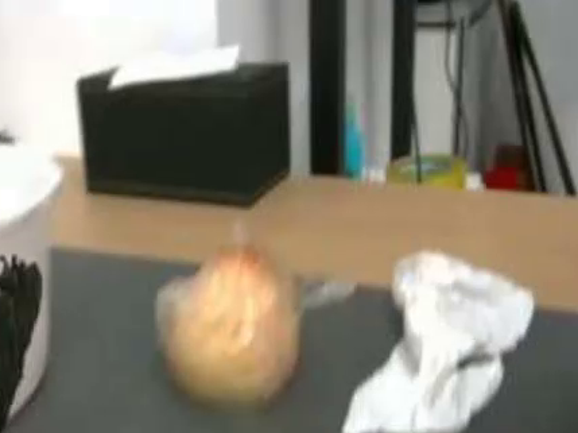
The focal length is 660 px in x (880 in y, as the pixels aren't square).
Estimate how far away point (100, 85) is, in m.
0.720
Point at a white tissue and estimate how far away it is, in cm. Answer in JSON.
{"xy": [150, 68], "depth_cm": 71.8}
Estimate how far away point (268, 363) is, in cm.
36.1
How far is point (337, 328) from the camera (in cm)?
43.7
